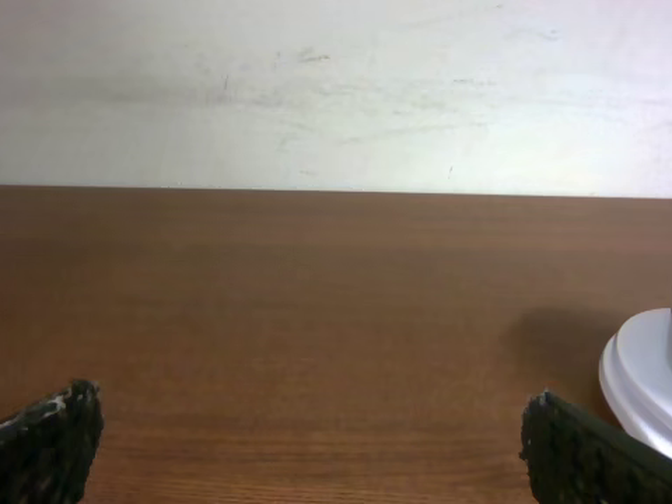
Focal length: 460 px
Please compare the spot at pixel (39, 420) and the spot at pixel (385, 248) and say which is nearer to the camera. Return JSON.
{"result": "spot at pixel (39, 420)"}
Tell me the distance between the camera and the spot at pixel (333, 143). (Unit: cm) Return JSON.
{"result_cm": 59.6}
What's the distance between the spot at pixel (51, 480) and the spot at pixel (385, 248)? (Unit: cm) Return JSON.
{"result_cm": 42.6}
